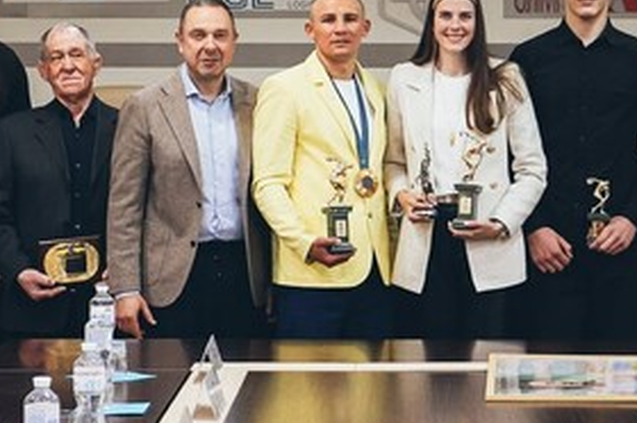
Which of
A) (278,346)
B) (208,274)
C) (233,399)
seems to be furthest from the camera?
(208,274)

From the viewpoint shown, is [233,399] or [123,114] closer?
[233,399]

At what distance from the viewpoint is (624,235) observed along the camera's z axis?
19.8ft

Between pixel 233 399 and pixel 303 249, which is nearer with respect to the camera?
pixel 233 399

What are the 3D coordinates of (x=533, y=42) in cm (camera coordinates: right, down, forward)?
(76, -60, 637)

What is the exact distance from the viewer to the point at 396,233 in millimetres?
5997

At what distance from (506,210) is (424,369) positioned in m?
1.44

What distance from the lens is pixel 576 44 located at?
621 cm

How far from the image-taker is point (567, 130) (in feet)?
20.2

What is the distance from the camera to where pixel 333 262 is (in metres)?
5.63

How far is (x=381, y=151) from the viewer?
5934 millimetres

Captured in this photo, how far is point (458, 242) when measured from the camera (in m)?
5.95

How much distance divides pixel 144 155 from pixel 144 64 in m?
3.72

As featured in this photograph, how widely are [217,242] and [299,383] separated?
155cm

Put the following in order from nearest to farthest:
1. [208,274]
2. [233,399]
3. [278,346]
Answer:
1. [233,399]
2. [278,346]
3. [208,274]

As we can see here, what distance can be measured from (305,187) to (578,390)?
184 centimetres

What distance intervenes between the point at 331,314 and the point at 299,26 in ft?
12.8

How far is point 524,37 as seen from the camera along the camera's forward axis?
31.1ft

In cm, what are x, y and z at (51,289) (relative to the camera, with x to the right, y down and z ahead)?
(-85, 25, 588)

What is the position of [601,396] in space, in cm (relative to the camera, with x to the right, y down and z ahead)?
(64, 42, 408)

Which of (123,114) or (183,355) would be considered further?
(123,114)

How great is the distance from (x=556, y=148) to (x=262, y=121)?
1053 mm

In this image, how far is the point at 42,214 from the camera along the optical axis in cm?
601
